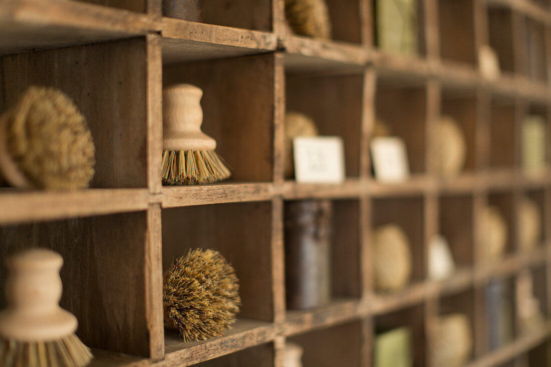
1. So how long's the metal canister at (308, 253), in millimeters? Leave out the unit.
123
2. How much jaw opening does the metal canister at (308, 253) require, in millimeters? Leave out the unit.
50
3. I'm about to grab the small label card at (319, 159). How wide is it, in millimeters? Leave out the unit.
61
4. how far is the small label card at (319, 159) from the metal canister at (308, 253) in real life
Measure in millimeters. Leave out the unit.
109
